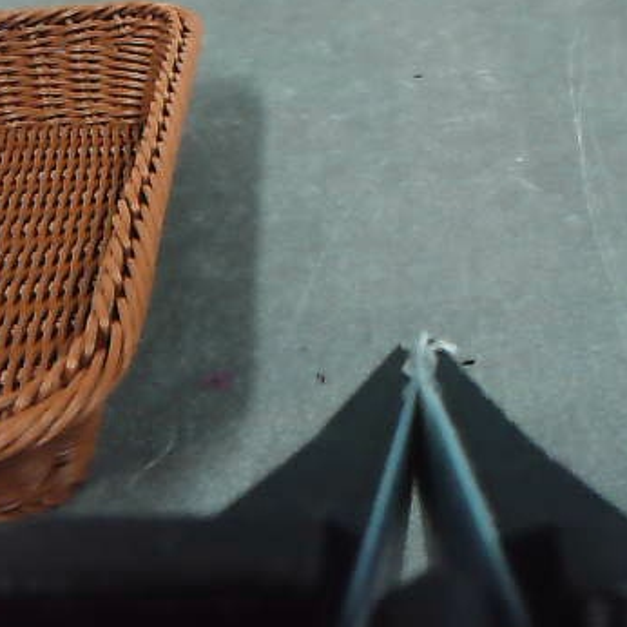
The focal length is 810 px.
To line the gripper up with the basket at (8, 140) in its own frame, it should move 21cm to the left and 5cm down.
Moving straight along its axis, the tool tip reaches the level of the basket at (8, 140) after 28cm.
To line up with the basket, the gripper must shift left.
